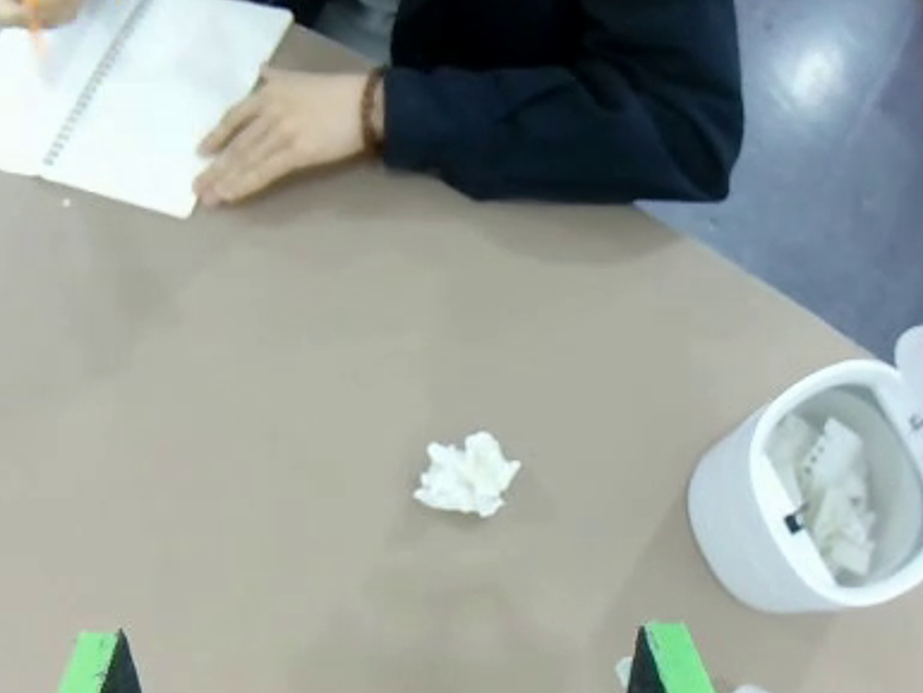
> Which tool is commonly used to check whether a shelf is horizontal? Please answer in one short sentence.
A spirit level is commonly used to check whether a shelf is horizontal.
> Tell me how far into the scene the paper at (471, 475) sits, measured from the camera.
588 millimetres.
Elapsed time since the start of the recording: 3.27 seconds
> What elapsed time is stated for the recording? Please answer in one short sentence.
The stated elapsed time is 3.27 seconds.
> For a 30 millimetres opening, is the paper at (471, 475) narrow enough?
No.
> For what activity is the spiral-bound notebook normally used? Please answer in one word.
Writing
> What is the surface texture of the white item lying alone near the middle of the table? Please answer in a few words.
Crumpled and wrinkled
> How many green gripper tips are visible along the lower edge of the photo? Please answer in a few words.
Two green tips
